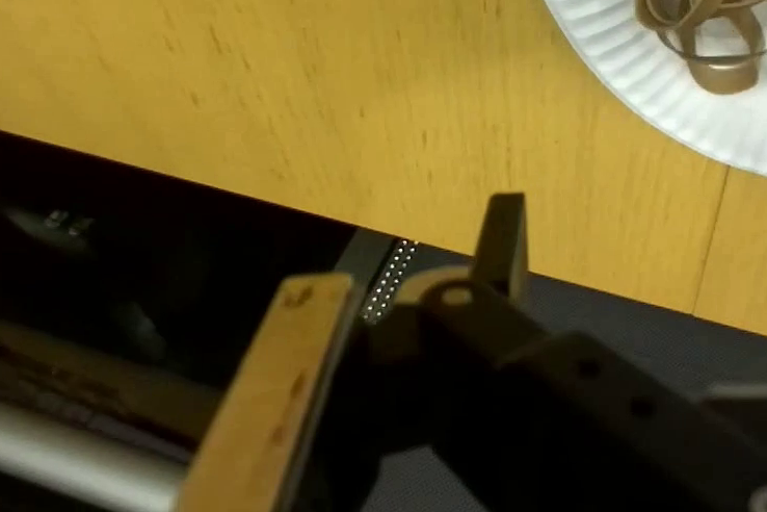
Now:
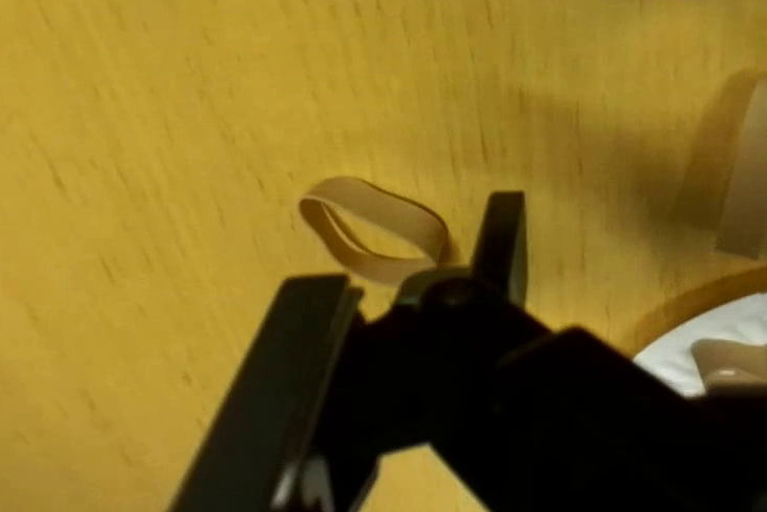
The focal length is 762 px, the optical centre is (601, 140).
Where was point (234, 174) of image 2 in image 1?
out of view
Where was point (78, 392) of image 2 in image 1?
out of view
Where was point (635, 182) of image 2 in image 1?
out of view
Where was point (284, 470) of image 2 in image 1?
on the gripper
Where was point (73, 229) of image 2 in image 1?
out of view
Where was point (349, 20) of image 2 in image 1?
out of view
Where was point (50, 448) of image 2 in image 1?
out of view
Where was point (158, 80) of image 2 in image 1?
out of view
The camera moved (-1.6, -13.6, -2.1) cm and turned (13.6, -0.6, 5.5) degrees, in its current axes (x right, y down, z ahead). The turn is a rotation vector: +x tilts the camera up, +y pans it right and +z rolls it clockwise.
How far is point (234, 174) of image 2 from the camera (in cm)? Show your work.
Match in image 1: out of view, so can't triangulate
Estimated depth ≈ 26.9 cm
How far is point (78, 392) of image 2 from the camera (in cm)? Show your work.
Match in image 1: out of view, so can't triangulate
Estimated depth ≈ 39.5 cm
